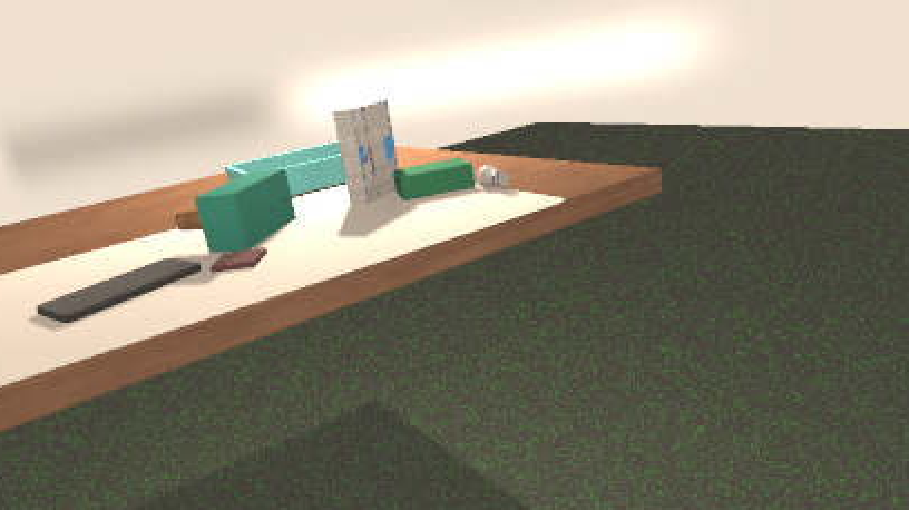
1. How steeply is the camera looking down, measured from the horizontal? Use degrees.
18
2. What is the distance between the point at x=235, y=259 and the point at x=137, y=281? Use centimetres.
10
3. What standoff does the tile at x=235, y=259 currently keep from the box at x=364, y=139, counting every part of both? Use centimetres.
20
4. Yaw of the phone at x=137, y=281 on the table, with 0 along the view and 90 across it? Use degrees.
40
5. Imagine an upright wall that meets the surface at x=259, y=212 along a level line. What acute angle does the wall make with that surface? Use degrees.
0
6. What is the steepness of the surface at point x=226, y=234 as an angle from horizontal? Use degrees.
90
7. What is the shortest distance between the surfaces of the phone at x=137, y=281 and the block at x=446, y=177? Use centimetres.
28
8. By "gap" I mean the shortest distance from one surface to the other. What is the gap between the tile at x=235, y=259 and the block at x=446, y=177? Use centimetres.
21
